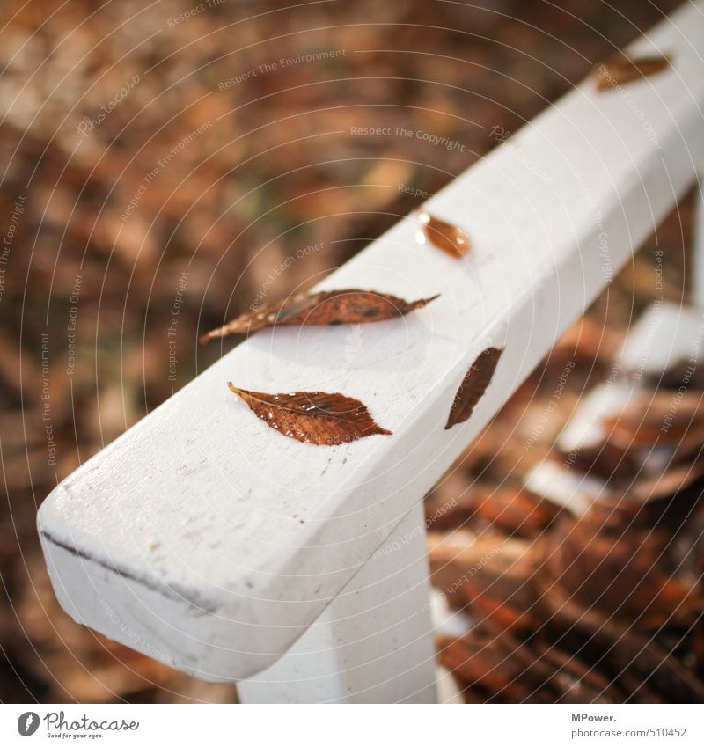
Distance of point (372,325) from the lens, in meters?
around 0.36 meters
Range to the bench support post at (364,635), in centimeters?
around 36 centimeters
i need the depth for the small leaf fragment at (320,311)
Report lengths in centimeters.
around 36 centimeters
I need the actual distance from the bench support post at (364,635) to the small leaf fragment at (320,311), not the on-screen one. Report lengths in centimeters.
around 10 centimeters
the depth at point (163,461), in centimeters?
around 32 centimeters
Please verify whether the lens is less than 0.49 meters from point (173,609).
yes
